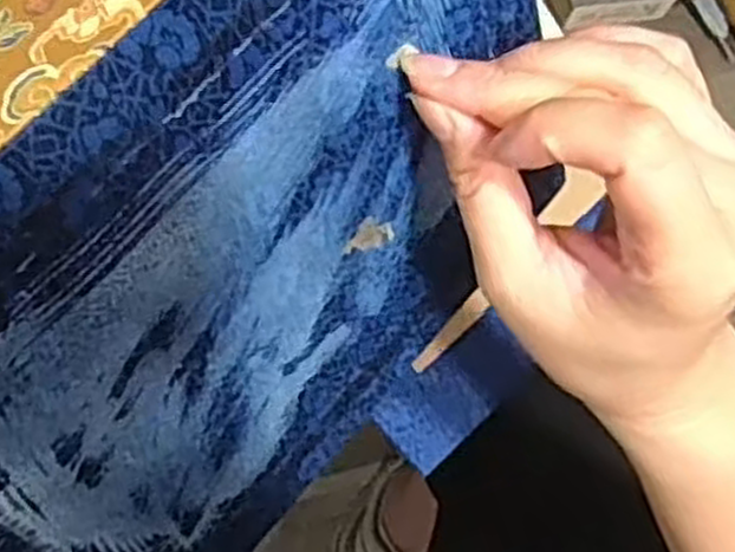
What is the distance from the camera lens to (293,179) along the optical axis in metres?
0.26

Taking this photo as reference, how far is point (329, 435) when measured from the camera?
34.7 centimetres

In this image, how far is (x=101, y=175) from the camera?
8.06 inches

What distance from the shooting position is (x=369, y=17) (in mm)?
250

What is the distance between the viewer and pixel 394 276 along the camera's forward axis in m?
0.33

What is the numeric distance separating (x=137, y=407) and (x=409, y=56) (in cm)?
12.6

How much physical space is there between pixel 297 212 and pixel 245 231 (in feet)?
0.07

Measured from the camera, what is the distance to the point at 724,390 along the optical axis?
1.062ft

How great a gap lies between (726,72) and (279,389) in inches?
16.60

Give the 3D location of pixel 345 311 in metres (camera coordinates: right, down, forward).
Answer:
(-0.008, 0.011, 0.314)

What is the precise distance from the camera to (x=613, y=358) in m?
0.28

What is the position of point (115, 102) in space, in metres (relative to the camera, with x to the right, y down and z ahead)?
(-0.056, -0.038, 0.197)

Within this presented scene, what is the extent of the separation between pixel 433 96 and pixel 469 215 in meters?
0.04

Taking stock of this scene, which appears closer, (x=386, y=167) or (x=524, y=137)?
(x=524, y=137)

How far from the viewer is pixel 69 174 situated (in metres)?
0.20

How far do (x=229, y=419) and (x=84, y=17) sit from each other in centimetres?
14.1

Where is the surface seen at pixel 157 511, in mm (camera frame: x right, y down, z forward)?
(-65, 72, 290)

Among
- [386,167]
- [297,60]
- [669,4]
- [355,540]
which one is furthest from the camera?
[355,540]

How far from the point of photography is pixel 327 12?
0.775ft

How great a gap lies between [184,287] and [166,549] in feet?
0.33

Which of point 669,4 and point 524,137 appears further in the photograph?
point 669,4

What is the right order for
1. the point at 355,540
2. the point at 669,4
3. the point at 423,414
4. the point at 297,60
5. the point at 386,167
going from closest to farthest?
the point at 297,60, the point at 386,167, the point at 423,414, the point at 669,4, the point at 355,540
